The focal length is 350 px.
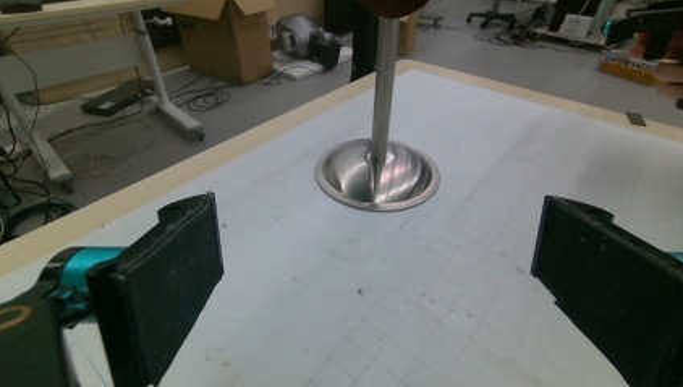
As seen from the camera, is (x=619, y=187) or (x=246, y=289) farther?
(x=619, y=187)

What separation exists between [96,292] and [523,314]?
11.82 inches

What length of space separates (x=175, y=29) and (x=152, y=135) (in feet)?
3.367

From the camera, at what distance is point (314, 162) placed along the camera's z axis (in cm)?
44.6

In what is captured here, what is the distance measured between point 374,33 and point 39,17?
1.098 metres

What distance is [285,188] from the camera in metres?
0.403

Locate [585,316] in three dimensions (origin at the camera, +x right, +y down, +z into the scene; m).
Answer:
(0.054, 0.027, 0.078)

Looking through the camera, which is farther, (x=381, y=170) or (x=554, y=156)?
(x=554, y=156)

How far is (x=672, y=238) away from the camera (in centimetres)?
34.6

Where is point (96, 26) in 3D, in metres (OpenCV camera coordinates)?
(-1.292, -0.879, 1.833)

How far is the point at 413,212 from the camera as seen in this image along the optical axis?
0.372m

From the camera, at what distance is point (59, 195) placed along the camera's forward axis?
136.6 centimetres

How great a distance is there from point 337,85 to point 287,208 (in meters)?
1.980

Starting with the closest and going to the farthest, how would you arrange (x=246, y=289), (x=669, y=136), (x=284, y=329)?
(x=284, y=329) < (x=246, y=289) < (x=669, y=136)

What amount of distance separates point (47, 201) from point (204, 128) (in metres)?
0.725

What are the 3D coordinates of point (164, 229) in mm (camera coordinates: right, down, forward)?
(-36, 7, 70)

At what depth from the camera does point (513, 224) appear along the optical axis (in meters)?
0.360

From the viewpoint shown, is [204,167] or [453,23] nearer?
[204,167]

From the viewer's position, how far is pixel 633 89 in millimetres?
2190

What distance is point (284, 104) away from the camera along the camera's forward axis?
200.3 cm

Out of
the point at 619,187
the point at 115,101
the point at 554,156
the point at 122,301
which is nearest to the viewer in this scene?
the point at 122,301

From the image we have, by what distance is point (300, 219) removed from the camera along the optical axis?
1.189 feet

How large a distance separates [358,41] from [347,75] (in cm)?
98.1
